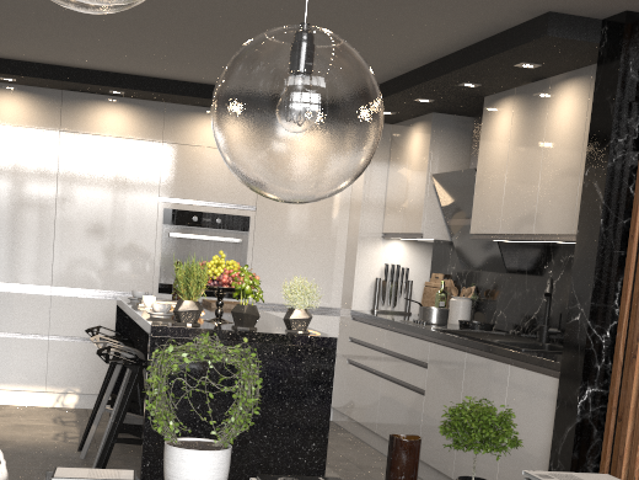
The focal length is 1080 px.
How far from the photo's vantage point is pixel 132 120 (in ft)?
26.4

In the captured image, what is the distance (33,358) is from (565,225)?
4259mm

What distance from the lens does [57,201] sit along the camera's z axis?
792 centimetres

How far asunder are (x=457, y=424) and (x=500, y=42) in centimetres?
230

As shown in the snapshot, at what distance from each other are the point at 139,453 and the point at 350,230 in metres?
2.72

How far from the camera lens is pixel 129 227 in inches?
317

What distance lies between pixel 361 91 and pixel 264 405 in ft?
12.4

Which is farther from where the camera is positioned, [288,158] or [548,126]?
[548,126]

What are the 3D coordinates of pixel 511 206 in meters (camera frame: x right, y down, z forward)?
(1.06, -0.18, 6.02)

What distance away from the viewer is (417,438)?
3587 mm

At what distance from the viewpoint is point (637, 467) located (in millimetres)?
4344

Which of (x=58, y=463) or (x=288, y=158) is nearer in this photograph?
(x=288, y=158)

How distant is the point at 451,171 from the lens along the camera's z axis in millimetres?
6996

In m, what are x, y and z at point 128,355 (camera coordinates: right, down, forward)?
(-1.05, 0.63, 5.89)

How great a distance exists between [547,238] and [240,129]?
4353mm

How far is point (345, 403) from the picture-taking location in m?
8.09

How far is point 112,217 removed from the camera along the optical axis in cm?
802

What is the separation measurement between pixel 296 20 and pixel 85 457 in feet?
9.04

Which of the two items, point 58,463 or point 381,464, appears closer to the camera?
point 58,463

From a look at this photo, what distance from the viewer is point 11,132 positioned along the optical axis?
25.7 feet

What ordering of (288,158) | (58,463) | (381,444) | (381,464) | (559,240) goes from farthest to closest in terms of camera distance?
(381,444)
(381,464)
(58,463)
(559,240)
(288,158)

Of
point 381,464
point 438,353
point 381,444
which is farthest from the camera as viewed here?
point 381,444

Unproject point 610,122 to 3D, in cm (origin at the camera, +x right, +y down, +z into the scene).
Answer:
(122, -48, 467)
